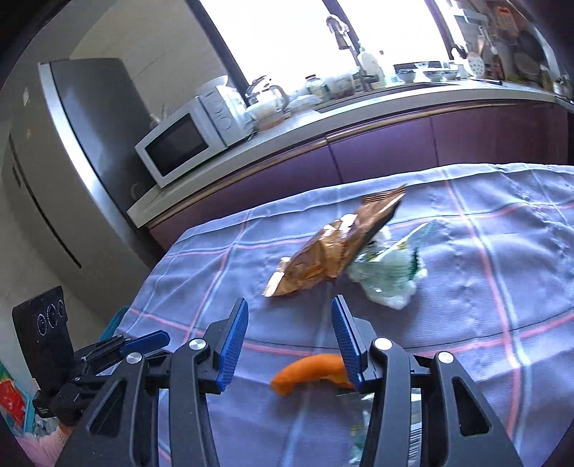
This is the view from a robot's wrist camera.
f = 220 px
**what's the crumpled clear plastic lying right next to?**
It's next to the crumpled brown wrapper on the table.

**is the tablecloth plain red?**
no, it's blue with stripes

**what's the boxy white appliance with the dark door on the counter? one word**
microwave

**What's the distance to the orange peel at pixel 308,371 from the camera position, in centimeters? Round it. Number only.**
14

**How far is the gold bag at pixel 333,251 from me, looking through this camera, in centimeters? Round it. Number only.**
19

